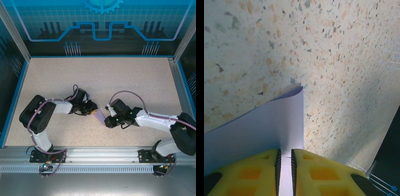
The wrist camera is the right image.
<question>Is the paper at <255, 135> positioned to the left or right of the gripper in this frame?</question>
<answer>left</answer>
